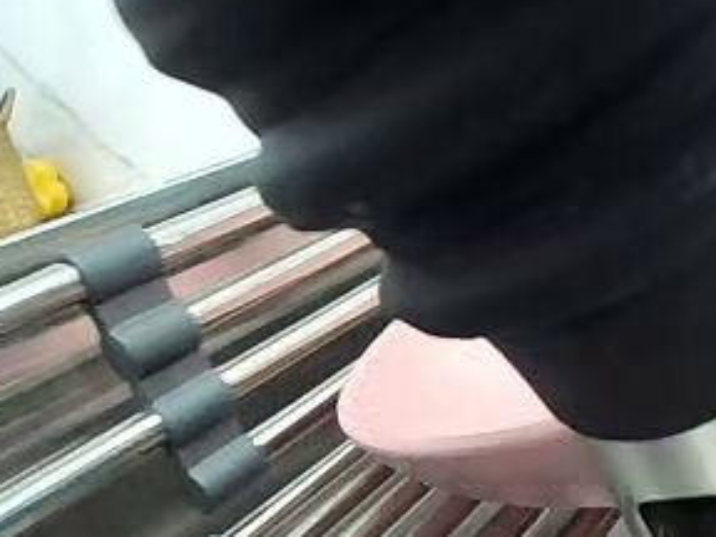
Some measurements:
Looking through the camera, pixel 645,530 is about 3.2 in away.
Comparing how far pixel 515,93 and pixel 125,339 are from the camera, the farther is pixel 125,339.
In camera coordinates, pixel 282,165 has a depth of 2.5 in.
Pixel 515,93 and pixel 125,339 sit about 6.1 in from each other.
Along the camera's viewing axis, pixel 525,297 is 2.5 in out.
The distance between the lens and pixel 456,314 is 2.6 in.
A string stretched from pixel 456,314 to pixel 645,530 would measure 1.5 in.
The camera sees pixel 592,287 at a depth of 2.4 in.
